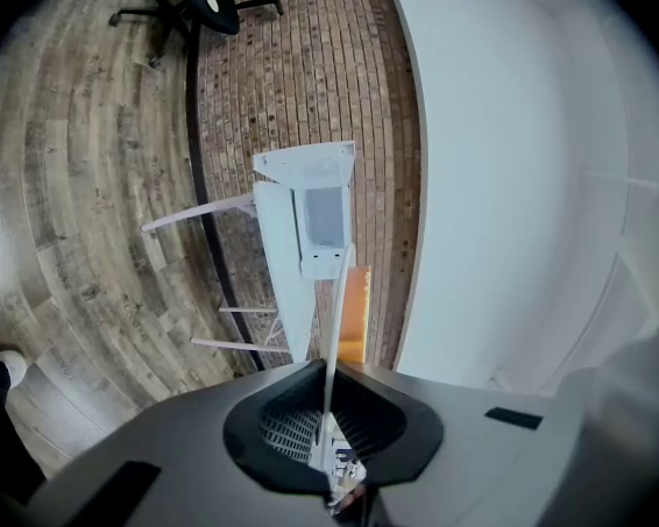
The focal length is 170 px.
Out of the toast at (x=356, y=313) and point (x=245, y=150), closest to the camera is the toast at (x=356, y=313).
